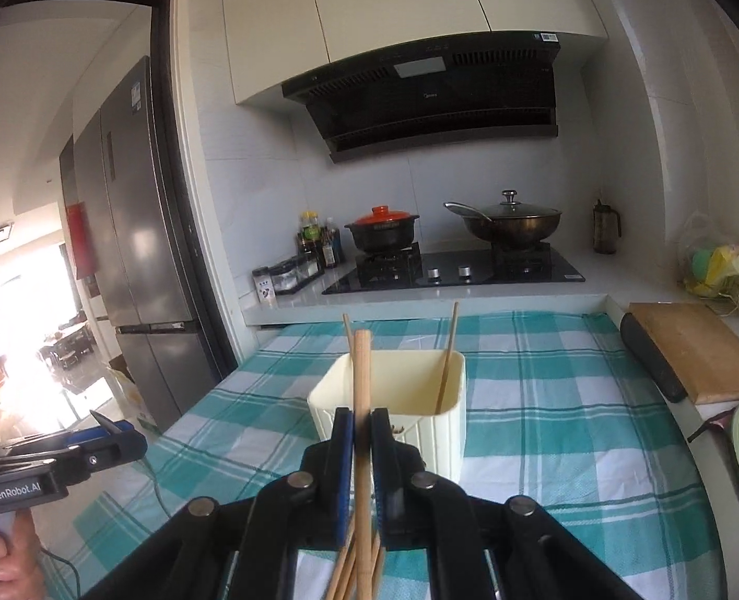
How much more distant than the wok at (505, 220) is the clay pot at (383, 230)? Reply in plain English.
Looks like 19.6 cm.
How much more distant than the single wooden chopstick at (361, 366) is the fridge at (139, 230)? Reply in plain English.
Looks like 81.3 cm.
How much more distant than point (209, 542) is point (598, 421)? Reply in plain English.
Looks like 28.8 cm.
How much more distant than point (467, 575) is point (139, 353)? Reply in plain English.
Looks like 120.5 cm.
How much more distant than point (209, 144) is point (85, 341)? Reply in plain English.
Looks like 289.9 cm.
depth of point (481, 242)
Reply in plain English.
Somewhere near 120.5 cm.
